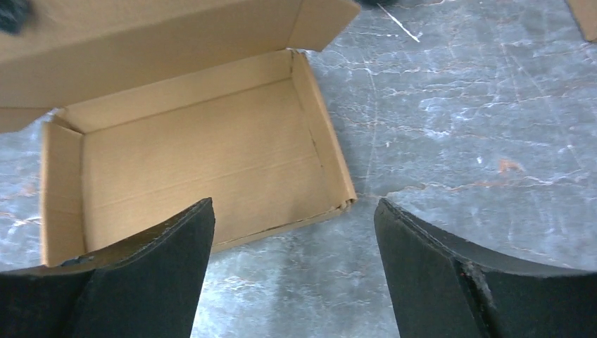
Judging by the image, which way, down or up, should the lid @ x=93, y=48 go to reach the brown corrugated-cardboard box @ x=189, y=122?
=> down
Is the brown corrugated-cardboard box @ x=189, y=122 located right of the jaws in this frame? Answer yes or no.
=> No.
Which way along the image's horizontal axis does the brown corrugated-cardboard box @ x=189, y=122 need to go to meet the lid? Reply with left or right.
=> left
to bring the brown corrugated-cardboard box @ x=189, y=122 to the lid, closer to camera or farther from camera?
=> closer
